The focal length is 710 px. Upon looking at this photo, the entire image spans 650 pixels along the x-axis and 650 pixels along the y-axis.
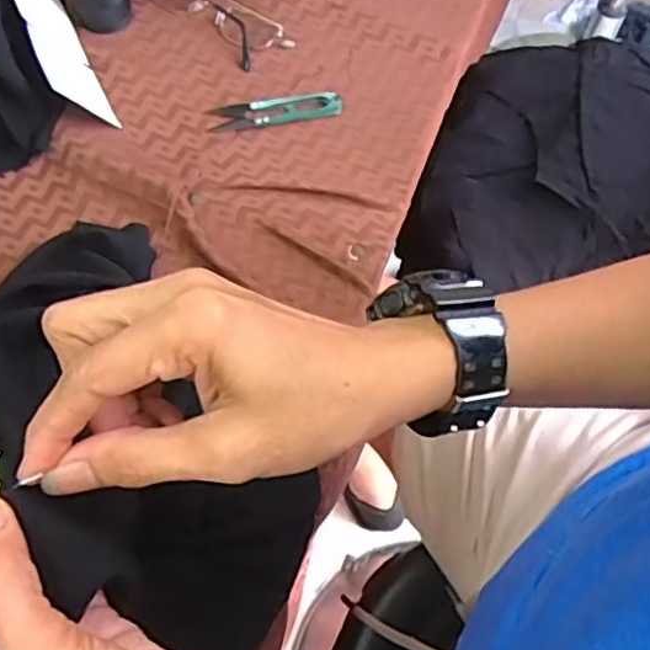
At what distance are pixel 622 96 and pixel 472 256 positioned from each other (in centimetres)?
24.7

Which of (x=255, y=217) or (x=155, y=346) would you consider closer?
(x=155, y=346)

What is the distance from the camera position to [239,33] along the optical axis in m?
0.566

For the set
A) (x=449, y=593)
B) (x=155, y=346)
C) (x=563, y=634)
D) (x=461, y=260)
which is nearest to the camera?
(x=155, y=346)

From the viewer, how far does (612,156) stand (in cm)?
68.1

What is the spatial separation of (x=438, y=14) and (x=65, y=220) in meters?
0.344

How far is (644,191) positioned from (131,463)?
587 mm

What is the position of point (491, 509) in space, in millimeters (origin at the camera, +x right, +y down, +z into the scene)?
(120, 131, 516)

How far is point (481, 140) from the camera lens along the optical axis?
2.346ft

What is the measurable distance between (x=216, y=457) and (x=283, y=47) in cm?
41.6

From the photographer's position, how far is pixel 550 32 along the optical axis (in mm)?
1428

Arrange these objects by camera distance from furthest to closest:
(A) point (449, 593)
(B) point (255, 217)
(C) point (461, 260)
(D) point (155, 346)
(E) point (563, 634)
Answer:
(C) point (461, 260), (A) point (449, 593), (B) point (255, 217), (E) point (563, 634), (D) point (155, 346)

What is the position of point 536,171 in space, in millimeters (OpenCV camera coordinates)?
(203, -147, 675)

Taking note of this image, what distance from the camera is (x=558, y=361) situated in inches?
11.59

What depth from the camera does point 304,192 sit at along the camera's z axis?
506 mm

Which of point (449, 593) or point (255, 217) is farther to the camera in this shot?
point (449, 593)

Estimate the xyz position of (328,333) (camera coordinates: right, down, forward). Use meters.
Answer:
(0.001, 0.003, 0.271)

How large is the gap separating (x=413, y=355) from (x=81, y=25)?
0.442m

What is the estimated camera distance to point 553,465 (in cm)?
50.4

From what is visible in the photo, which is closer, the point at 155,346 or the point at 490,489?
the point at 155,346

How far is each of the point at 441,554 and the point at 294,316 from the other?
356 mm

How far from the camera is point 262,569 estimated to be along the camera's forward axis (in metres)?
0.397

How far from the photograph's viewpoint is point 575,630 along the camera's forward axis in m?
0.323
